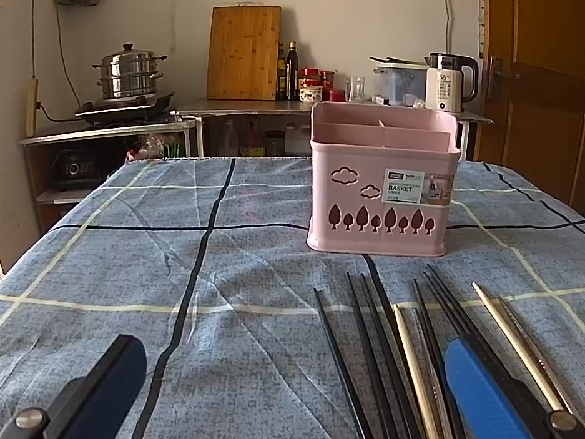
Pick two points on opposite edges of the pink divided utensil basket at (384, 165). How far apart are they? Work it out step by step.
Physical size ≈ 13.9 cm
Edge pixels: (312, 176), (453, 183)
Apparent size = √((453 − 312)² + (183 − 176)²) = 141 px
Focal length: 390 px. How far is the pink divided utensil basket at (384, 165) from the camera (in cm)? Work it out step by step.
Depth = focal length × physical size ÷ apparent size = 390 × 13.9 ÷ 141 = 38.4 cm
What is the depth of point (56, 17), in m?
1.272
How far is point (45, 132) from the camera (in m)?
1.268
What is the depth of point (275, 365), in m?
0.239
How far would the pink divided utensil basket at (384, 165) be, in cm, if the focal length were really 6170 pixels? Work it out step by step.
Depth = focal length × physical size ÷ apparent size = 6170 × 13.9 ÷ 141 = 608.2 cm
